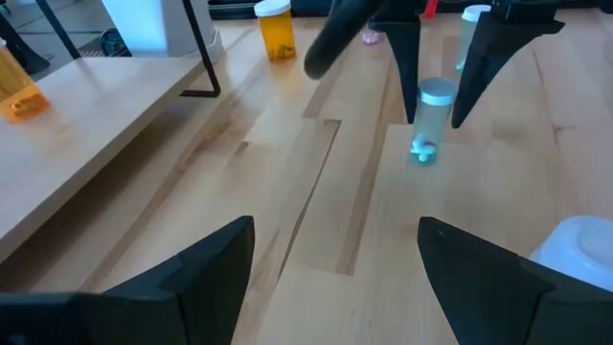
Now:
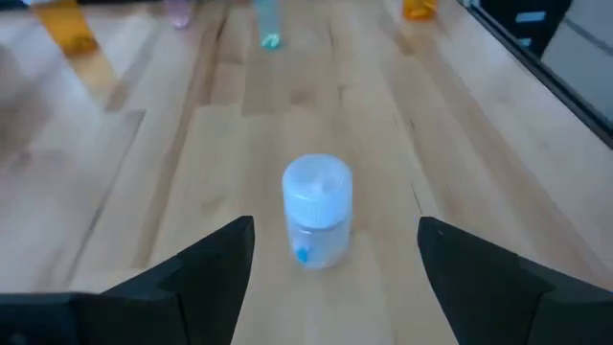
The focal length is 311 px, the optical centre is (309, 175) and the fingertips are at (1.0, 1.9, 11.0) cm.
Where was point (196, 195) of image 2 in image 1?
[395, 217]
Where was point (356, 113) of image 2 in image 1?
[579, 161]
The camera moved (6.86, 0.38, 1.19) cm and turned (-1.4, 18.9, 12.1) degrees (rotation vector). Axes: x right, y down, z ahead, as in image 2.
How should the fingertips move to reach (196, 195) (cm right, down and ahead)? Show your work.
Same point in image 1: (395, 217)
Lens distortion: small
With the camera's turn undone = (395, 217) rotated by (1.4, -18.9, -12.1) degrees = (297, 200)
Parallax in x = 297 - 196 = 101 px
Pixels from centre = 297 - 309 = -12 px
Depth = (focal length · move right - pixels from centre · move ahead) / parallax = (311 · 6.86 - (-12) · 1.19) / 101 = (2133.46 - (-14.28)) / 101 = 2147.74 / 101 = 21.3 cm
Right of the camera = (x - centre x) · depth / focal length = (196 - 309) · 21.3 / 311 = -7.7 cm
Down from the camera = (y - centre y) · depth / focal length = (195 - 175) · 21.3 / 311 = 1.4 cm
From the fingertips = (right, down, depth) - fingertips = (-7.7, 1.4, 21.3) - (1.0, 1.9, 11.0) = (-8.7, -0.5, 10.3) cm
Would the fingertips close on that exact spot? no
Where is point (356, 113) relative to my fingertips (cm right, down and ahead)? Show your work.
Same point in image 1: (579, 161)
Lens distortion: small
With the camera's turn undone = (579, 161) rotated by (1.4, -18.9, -12.1) degrees = (429, 120)
Parallax in x = 429 - 356 = 73 px
Pixels from centre = 429 - 309 = 120 px
Depth = (focal length · move right - pixels from centre · move ahead) / parallax = (311 · 6.86 - 120 · 1.19) / 73 = (2133.46 - 142.8) / 73 = 1990.66 / 73 = 27.3 cm
Right of the camera = (x - centre x) · depth / focal length = (356 - 309) · 27.3 / 311 = 4.1 cm
Down from the camera = (y - centre y) · depth / focal length = (113 - 175) · 27.3 / 311 = -5.4 cm
From the fingertips = (right, down, depth) - fingertips = (4.1, -5.4, 27.3) - (1.0, 1.9, 11.0) = (3.1, -7.3, 16.3) cm
Would the fingertips close on that exact spot? no
